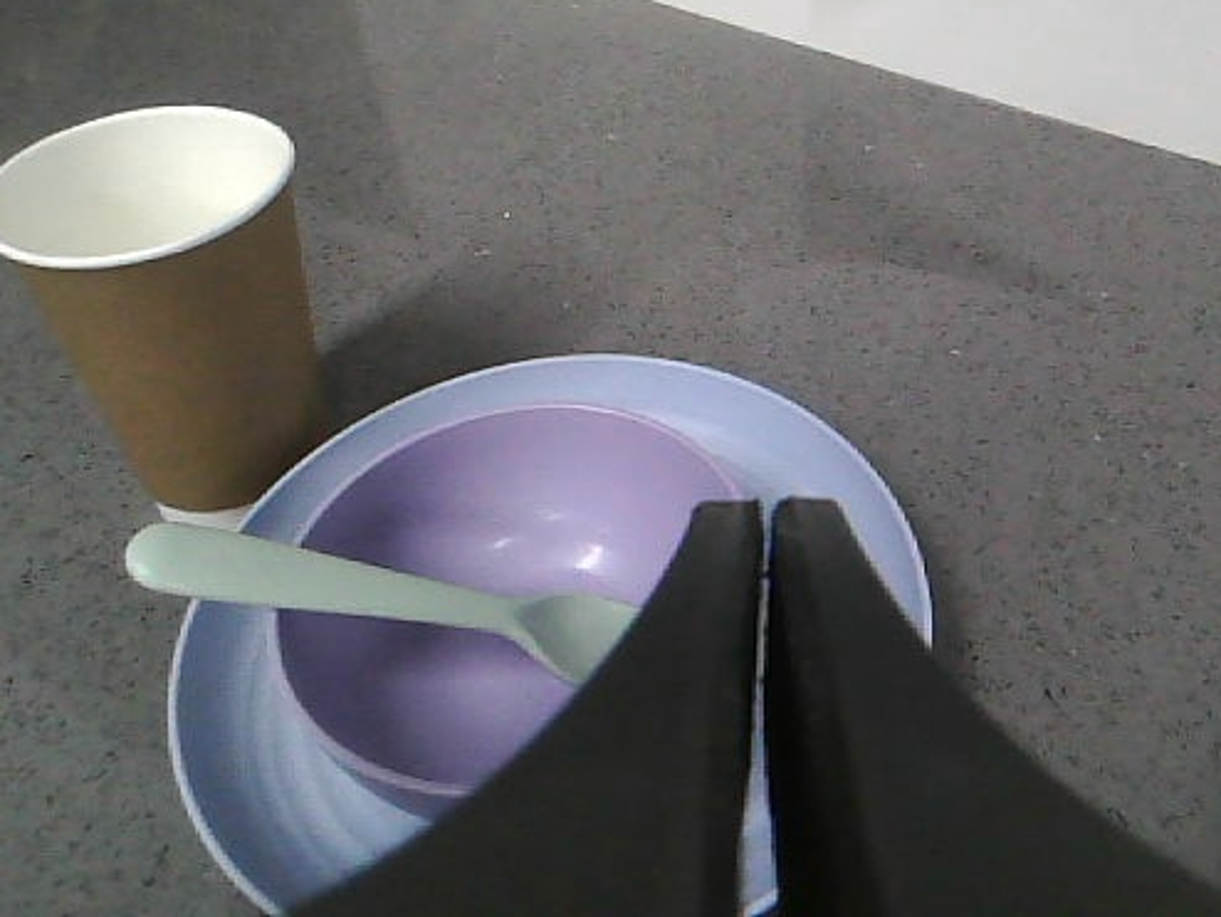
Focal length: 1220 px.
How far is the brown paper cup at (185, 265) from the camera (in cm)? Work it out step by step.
Physical span ~ 13.0 cm
Edges: (92, 121), (305, 448)
Apparent span = sqrt((305 - 92)**2 + (448 - 121)**2) = 390 px
Depth = focal length * physical span / apparent span = 1220 * 13.0 / 390 = 40.7 cm
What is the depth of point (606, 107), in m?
0.69
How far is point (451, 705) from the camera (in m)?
0.37
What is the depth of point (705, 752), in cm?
7.4
